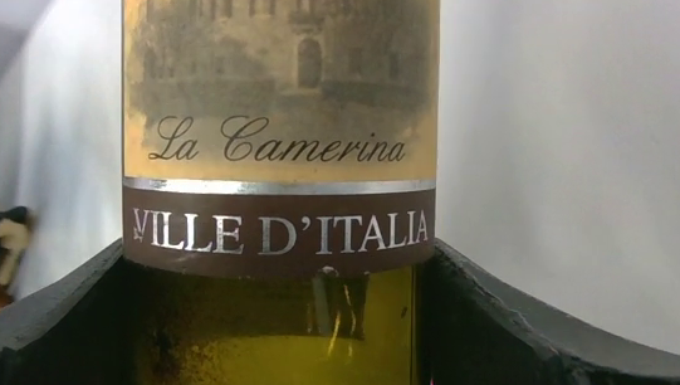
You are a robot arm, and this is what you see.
1. Give me the depth of pixel <449, 133>. I need it in cm. Number only.
21.8
2. Find the distance between pixel <185, 115> and pixel <601, 306>. I need it in cm. Number only.
13.9
3. is pixel <601, 306> behind pixel <196, 200> depth-wise
yes
4. How far does pixel <249, 137> lie from the point of view of this shot (cm)? Number only.
9.3
5. Please estimate how far pixel <440, 220> lies from pixel <449, 133>. I need it in cm. Number only.
3.4
6. Estimate how far from the lens pixel <128, 371> is. I need it in cm. Number only.
11.1
7. In this picture, how far from the camera is pixel <440, 220> (cm)? Number only.
21.3
